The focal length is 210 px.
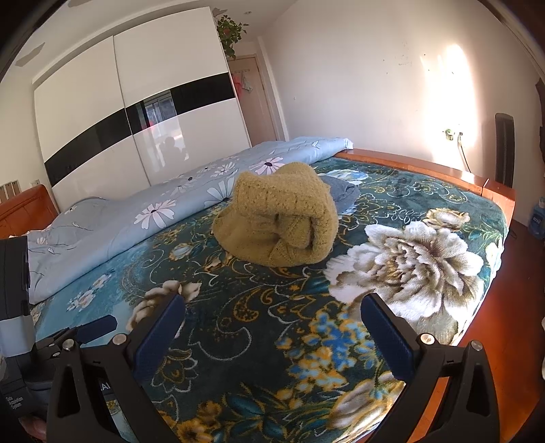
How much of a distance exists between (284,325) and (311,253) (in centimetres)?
10.8

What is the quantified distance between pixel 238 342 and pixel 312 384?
10.6 centimetres

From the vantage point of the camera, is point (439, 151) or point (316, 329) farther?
point (439, 151)

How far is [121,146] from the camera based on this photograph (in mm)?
1439

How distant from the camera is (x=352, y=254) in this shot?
0.318m

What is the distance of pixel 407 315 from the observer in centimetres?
20.1

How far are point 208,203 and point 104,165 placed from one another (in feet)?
5.288

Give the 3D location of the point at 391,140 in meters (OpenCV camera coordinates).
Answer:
(1.168, -0.911, 1.642)

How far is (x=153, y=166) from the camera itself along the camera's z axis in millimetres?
1665

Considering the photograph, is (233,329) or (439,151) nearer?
(233,329)

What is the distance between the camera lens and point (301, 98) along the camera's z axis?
8.468ft

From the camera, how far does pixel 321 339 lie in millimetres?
214

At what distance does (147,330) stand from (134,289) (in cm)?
43.1

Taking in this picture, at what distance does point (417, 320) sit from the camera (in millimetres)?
190

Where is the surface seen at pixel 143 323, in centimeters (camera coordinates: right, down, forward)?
(-5.7, 4.0, 7.5)

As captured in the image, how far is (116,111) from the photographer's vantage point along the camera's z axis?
127.9cm

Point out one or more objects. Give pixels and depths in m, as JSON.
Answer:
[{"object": "grey folded garment", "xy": [342, 193], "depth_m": 0.440}]

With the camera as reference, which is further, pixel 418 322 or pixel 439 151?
pixel 439 151
